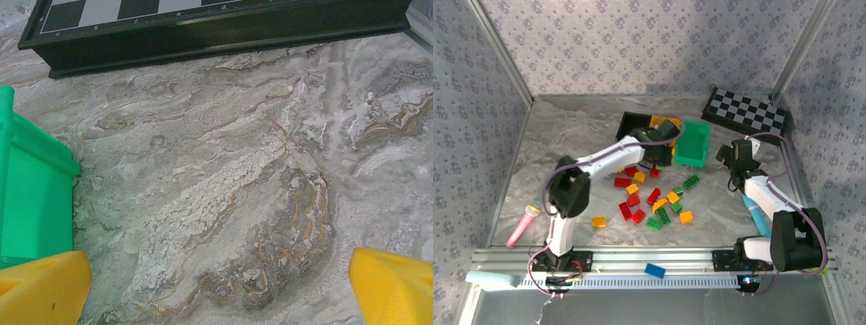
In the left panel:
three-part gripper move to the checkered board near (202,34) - 0.5 in to the left, 3.0 in up, 7.8 in forward
